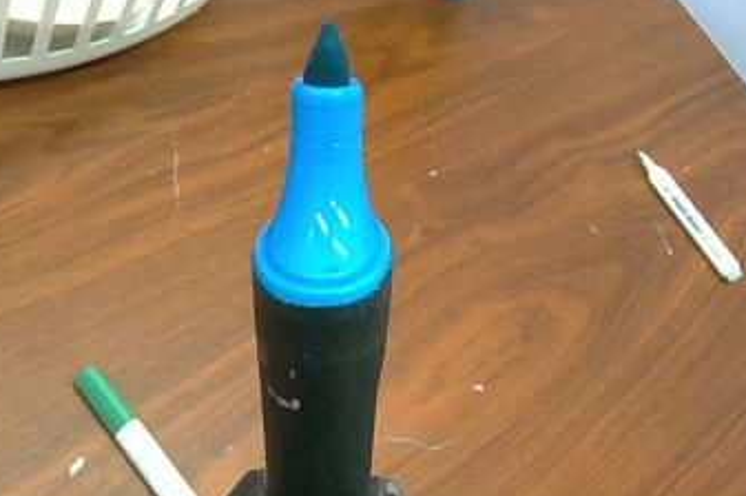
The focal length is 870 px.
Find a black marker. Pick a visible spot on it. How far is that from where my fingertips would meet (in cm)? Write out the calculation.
Where the fingertips would meet: pixel (322, 493), depth ≈ 14.8 cm
Black marker: pixel (319, 455), depth ≈ 10.6 cm
Ahead = object depth − fingertip depth = 10.6 − 14.8 = -4.2 cm
Right of the fingertips ≈ 0.2 cm
Down from the fingertips ≈ -1.2 cm
Straight-line distance = √(ahead² + right² + down²) = √((-4.2)² + 0.2² + (-1.2)²) = 4.4 cm
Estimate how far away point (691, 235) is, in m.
0.606
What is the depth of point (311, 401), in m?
0.101
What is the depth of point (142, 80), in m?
0.458
